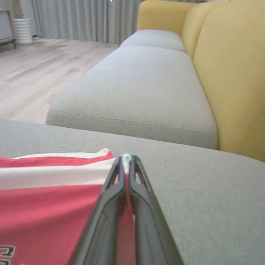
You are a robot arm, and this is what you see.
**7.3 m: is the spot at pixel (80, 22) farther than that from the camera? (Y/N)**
N

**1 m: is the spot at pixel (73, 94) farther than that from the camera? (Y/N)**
N

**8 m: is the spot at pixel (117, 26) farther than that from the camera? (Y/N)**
N

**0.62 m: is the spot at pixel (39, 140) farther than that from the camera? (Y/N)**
N

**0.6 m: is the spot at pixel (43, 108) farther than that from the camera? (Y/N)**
Y

